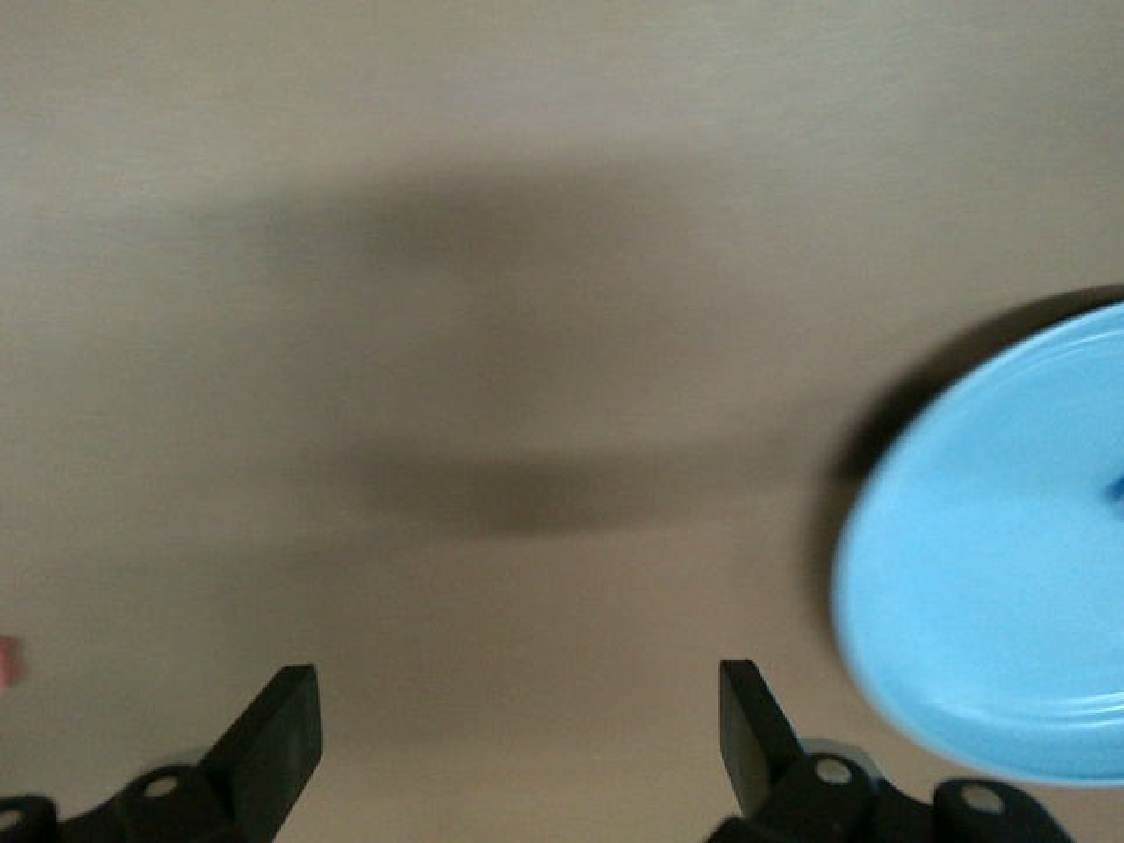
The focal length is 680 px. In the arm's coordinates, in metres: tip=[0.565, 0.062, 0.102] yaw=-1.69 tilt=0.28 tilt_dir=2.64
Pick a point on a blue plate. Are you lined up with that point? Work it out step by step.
Blue plate: pixel (977, 589)
Where the gripper would land: (563, 478)
Offset right in the image ≈ 0.159 m
Offset up in the image ≈ -0.039 m
Image right, in the arm's axes = (cos(yaw), sin(yaw)) = (cos(-1.69), sin(-1.69)) = (-0.119, -0.993)
Image up, in the arm's axes = (-sin(yaw), cos(yaw)) = (0.993, -0.119)
Move = offset right * image right + offset up * image up = 0.159 * (-0.119, -0.993) + (-0.039) * (0.993, -0.119) = (-0.058, -0.153) m
Goal = tip + move = (0.565, 0.062) + (-0.058, -0.153) = (0.507, -0.091) m
Length of the move = sqrt((-0.058)^2 + (-0.153)^2) = 0.164 m
Lined up (within 0.02 m)? 0.164 >= 0.02, so no
